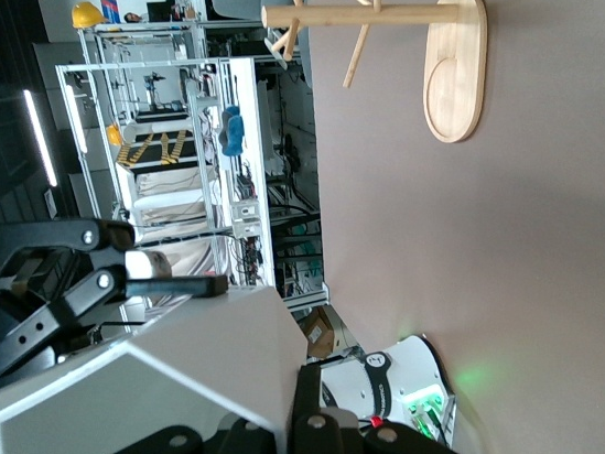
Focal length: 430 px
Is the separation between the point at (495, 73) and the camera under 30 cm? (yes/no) No.
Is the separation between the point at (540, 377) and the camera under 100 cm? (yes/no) Yes.
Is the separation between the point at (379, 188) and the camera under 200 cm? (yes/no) Yes.
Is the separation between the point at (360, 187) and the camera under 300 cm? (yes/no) Yes.
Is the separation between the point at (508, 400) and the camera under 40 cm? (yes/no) No.
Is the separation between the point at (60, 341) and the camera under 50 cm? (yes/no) Yes.
